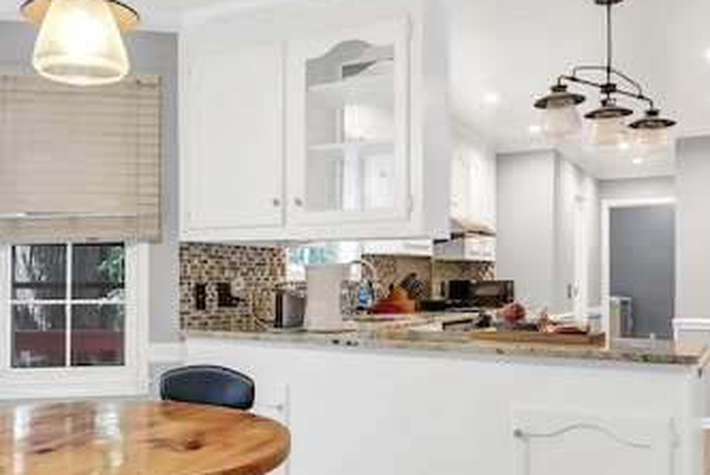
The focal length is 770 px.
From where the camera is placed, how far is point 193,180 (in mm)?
3576

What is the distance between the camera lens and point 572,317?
7.59 m

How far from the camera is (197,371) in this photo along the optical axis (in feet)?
9.00

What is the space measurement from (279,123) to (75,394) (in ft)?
5.10

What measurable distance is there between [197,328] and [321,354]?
716 mm

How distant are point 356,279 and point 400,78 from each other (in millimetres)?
2141

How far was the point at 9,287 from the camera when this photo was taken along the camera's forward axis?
11.1 feet

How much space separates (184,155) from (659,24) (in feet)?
7.75

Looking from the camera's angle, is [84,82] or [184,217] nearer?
[84,82]

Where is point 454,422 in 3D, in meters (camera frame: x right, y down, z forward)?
(0.37, 0.70, 2.90)

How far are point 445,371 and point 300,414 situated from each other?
0.70 meters

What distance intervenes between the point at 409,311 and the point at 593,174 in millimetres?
4039

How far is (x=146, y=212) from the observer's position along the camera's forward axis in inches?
138

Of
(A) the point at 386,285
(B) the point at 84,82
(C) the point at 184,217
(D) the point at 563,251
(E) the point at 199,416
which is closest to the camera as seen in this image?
(B) the point at 84,82

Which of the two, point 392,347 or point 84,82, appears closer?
point 84,82

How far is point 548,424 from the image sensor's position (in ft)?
8.96

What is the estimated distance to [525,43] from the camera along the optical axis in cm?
411

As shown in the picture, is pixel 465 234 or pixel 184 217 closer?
pixel 184 217

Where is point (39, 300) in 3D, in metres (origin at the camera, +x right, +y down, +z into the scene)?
(-1.46, 0.29, 3.43)

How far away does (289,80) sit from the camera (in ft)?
11.1

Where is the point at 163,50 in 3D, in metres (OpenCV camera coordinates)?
(-0.92, -0.89, 3.67)

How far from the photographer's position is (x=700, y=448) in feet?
9.21

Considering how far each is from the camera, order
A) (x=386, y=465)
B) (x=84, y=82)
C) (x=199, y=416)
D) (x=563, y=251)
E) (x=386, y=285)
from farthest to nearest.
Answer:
(x=563, y=251), (x=386, y=285), (x=386, y=465), (x=199, y=416), (x=84, y=82)
